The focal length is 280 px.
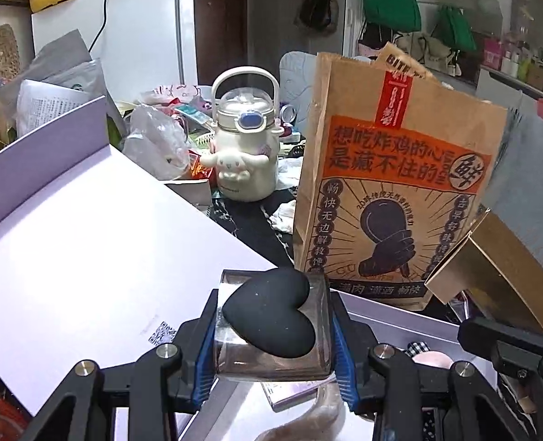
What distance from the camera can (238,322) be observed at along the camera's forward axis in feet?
0.301

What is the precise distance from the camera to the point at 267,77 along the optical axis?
0.335 m

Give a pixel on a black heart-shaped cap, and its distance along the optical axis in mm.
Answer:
(271, 313), 91 mm

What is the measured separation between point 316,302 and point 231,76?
0.310 meters

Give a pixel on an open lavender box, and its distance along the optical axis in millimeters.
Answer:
[67, 263], 158 millimeters

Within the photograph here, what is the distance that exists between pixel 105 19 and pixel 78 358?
2.531ft

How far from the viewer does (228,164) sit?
0.341 m

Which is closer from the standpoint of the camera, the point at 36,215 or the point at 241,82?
the point at 36,215

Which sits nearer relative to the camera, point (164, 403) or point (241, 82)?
point (164, 403)

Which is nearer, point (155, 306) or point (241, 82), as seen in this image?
point (155, 306)

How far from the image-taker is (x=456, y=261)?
0.099 metres

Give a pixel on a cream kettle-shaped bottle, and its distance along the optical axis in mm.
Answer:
(244,144), 335 mm

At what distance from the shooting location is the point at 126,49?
1.888 ft

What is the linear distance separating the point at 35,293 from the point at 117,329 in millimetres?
66

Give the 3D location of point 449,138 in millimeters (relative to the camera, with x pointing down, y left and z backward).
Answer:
(-54, -116, -152)

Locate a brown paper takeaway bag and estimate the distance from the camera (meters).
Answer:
(393, 190), 0.183 meters

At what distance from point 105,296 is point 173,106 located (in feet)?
1.620

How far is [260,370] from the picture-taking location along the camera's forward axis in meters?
0.089

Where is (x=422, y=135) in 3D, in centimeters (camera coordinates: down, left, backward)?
(-5.4, -9.6, -15.6)

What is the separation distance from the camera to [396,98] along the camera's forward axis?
0.145m

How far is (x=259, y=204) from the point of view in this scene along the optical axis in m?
0.403
